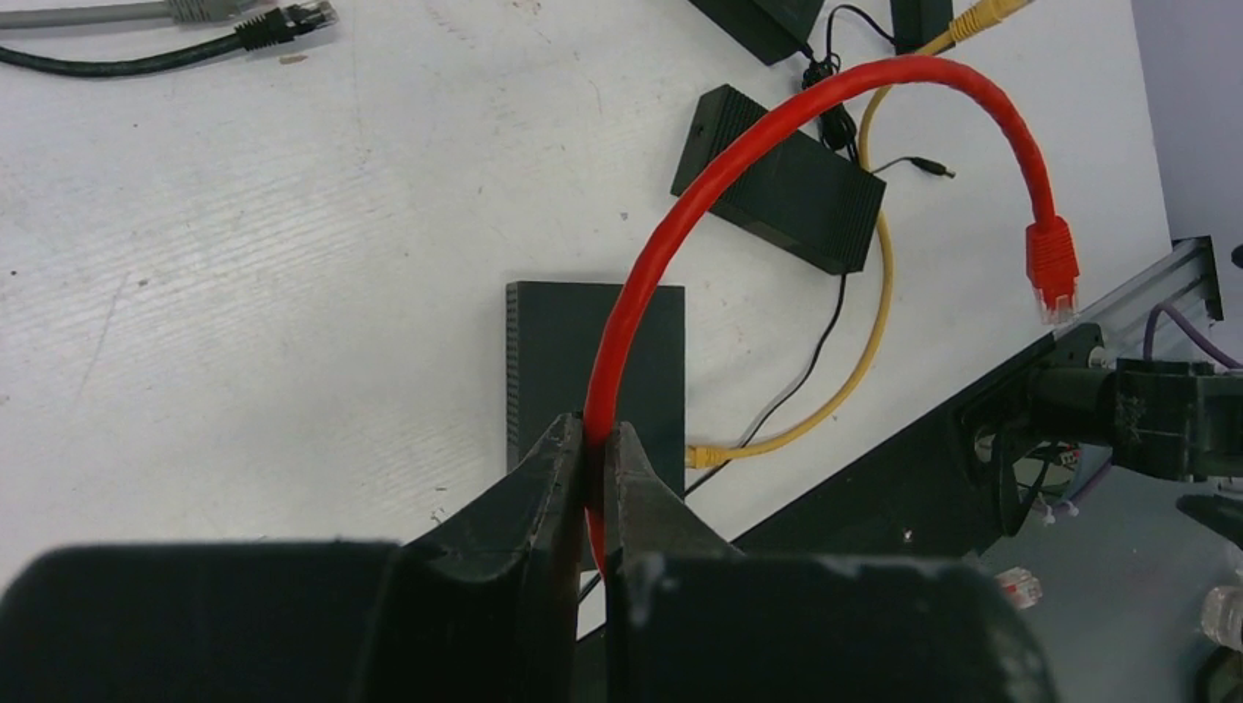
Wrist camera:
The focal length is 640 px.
In this picture, how far from the camera is the red plug? The red plug sits about 20.2 cm away.
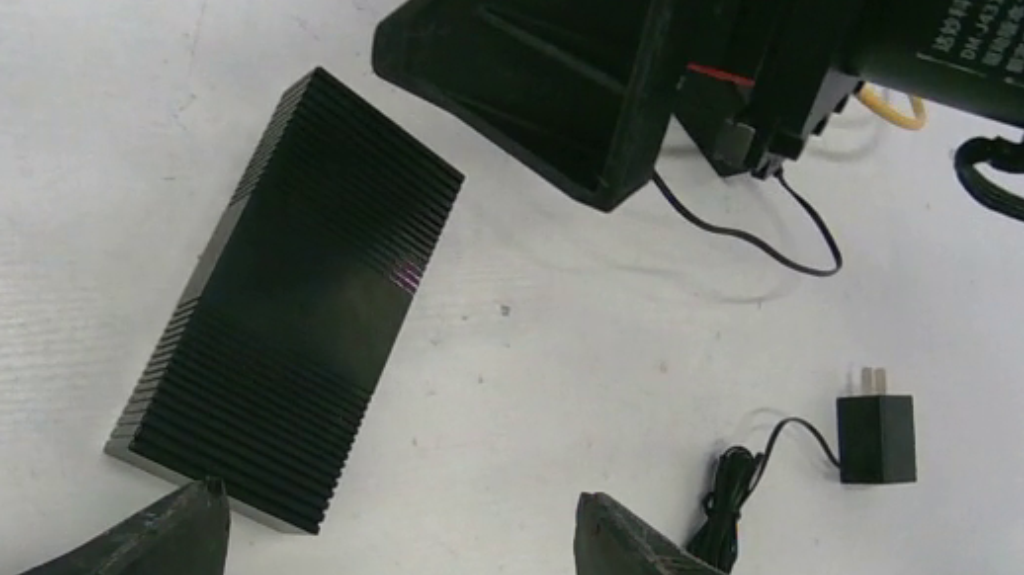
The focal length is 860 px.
In this picture, how far from the camera is the ribbed black box? The ribbed black box sits about 26.2 cm away.
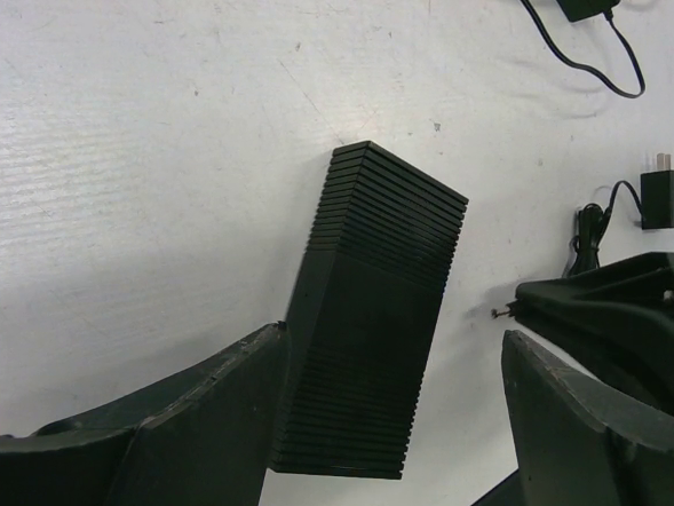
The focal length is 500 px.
In this picture, how far from the camera is the ribbed black box? The ribbed black box sits about 21.2 cm away.
